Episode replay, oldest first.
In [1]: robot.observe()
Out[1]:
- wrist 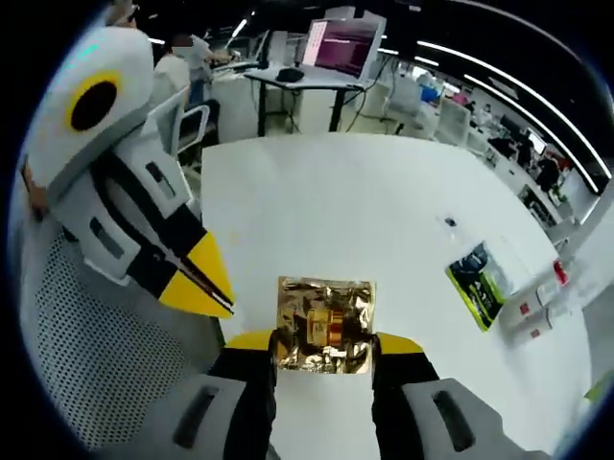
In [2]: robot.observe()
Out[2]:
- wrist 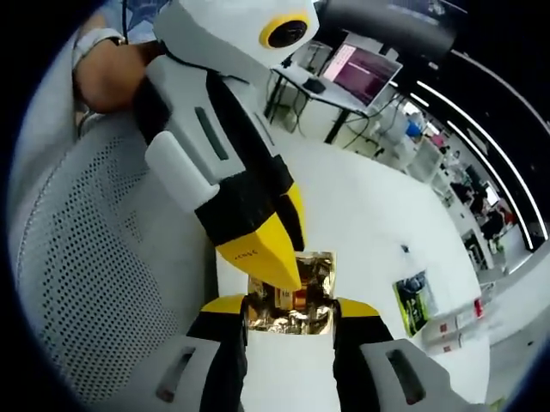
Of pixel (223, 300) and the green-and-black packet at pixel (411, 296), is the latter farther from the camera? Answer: yes
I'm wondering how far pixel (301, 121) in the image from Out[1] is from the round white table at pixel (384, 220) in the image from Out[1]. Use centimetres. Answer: 180.3
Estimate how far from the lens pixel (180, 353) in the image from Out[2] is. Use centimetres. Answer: 4.4
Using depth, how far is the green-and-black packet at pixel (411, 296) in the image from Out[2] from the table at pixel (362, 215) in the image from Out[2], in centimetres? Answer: 20.1
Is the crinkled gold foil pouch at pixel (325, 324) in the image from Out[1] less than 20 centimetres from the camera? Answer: yes
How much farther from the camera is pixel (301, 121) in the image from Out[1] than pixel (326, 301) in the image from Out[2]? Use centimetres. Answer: 157.4
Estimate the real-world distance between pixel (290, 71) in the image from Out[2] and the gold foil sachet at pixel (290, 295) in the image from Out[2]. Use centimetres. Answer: 76.5
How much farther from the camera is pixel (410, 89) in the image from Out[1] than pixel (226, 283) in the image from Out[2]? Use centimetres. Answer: 168.7
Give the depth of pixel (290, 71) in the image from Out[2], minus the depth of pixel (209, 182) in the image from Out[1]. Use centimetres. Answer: 27.1
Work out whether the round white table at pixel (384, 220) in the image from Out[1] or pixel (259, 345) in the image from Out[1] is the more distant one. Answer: round white table at pixel (384, 220) in the image from Out[1]
